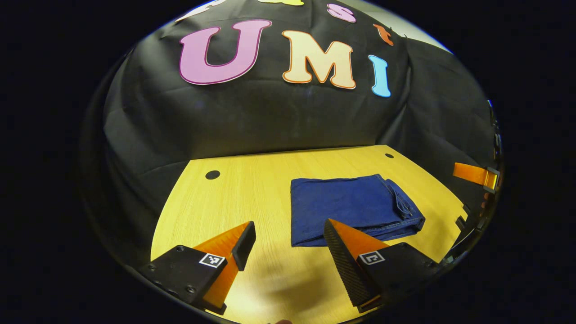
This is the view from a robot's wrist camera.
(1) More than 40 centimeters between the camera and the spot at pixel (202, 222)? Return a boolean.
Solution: False
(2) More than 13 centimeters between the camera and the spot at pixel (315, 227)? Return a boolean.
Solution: True
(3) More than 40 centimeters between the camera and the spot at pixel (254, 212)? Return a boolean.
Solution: False
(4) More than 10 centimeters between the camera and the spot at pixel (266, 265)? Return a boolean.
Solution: True
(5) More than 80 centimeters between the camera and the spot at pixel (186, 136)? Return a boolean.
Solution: False
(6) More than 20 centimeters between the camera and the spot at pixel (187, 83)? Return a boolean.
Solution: True
